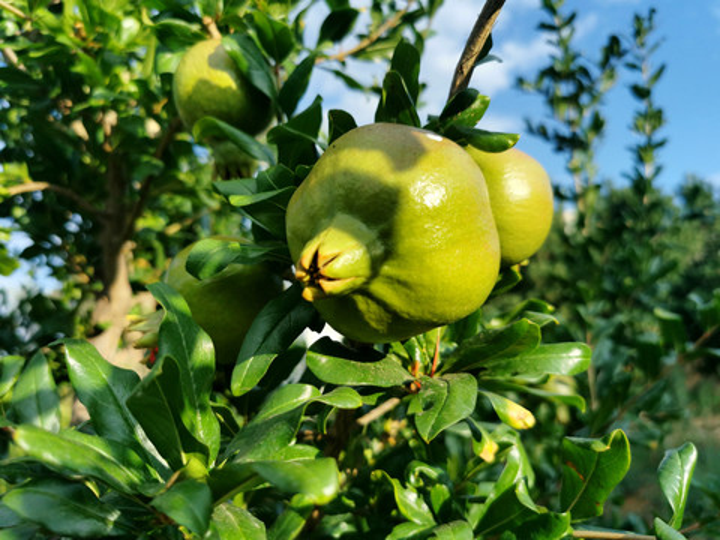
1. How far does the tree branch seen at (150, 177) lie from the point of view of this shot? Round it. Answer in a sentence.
The tree branch seen at (150, 177) appears at a camera distance of 0.57 metres.
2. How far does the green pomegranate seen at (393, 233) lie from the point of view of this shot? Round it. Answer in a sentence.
The green pomegranate seen at (393, 233) appears at a camera distance of 0.30 metres.
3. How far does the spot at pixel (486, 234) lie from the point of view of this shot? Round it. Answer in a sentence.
The spot at pixel (486, 234) appears at a camera distance of 0.31 metres.
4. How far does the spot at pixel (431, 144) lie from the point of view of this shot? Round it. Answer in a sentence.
The spot at pixel (431, 144) appears at a camera distance of 0.30 metres.
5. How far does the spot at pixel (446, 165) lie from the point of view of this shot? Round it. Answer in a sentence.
The spot at pixel (446, 165) appears at a camera distance of 0.30 metres.
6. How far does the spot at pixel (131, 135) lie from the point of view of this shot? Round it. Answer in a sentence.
The spot at pixel (131, 135) appears at a camera distance of 0.54 metres.
